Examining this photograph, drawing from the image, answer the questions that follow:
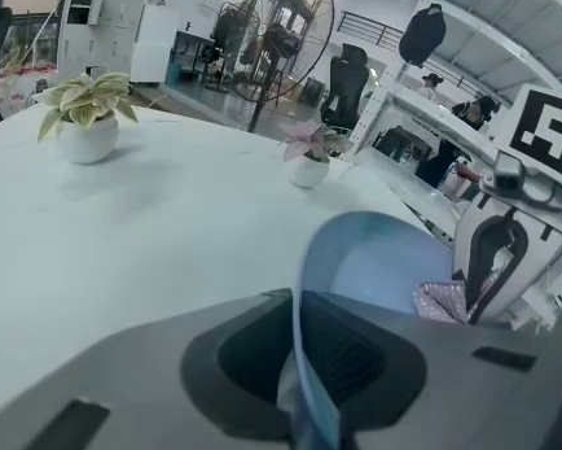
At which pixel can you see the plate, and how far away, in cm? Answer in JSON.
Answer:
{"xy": [381, 262], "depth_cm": 18.7}

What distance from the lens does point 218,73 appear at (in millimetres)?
2790

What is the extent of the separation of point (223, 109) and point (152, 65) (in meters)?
1.253

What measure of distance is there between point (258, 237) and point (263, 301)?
0.235 ft

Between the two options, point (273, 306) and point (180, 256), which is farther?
point (180, 256)

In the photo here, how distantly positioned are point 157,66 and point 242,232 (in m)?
3.121

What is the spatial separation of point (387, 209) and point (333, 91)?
6.302 ft

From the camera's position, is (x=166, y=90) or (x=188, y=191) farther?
(x=166, y=90)

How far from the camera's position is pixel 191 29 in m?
1.925

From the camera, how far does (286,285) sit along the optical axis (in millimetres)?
140

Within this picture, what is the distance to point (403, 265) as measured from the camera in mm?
192

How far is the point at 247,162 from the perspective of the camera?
25.1 centimetres

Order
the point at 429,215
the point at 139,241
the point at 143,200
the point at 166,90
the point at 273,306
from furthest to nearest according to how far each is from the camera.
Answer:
the point at 166,90, the point at 429,215, the point at 143,200, the point at 139,241, the point at 273,306

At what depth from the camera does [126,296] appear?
0.309ft

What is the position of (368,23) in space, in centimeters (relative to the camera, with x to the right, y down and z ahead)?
(179.1, -418.5, 261.0)

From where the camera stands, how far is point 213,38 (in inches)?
92.14

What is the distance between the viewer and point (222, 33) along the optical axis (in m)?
2.277

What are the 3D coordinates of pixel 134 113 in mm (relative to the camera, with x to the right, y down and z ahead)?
(-137, -97, 140)
